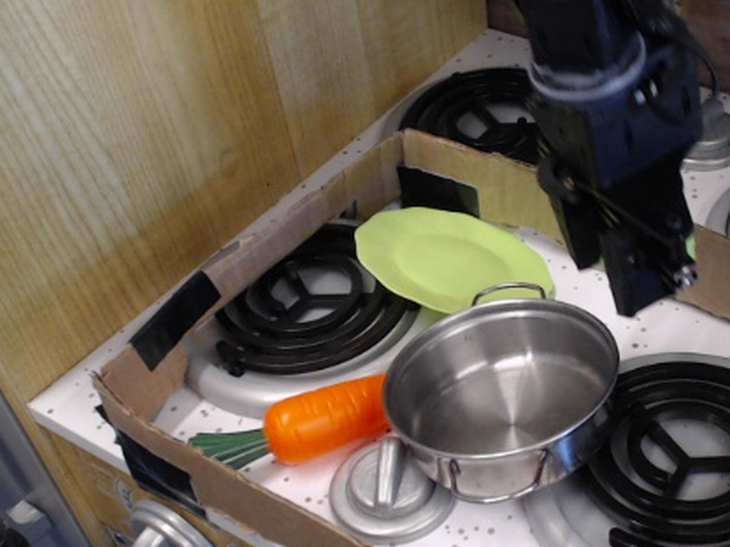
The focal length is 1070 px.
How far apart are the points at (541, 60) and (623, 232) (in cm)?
6.9
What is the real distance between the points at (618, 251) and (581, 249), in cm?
6.0
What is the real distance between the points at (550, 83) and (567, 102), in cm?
0.9
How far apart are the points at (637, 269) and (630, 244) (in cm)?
1.4
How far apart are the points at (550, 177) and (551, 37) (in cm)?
7.9
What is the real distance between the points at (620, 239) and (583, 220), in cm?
5.2
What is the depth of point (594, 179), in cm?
37.8
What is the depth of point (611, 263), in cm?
39.8
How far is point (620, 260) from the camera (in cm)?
38.7
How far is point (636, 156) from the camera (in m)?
0.378
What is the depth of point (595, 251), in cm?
44.8
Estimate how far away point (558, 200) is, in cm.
41.8
